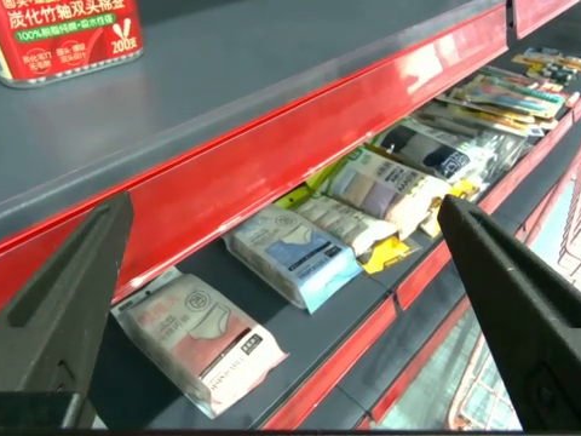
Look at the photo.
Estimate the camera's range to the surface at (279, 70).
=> 219 mm.
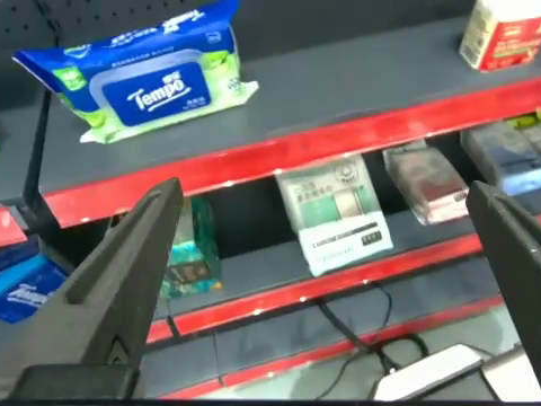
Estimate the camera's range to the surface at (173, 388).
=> 1019 mm.
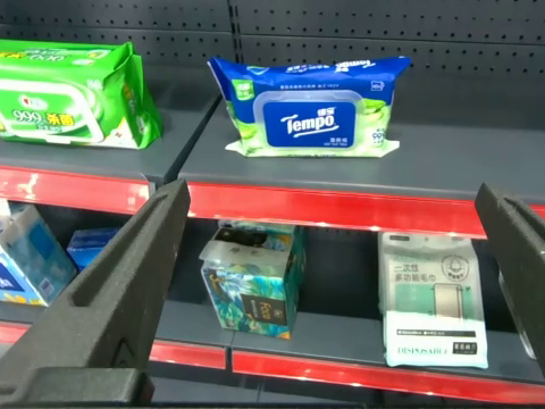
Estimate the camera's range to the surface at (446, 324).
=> 628 mm.
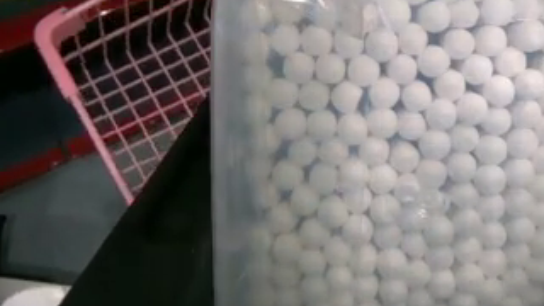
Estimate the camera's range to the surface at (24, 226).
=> 1231 mm.
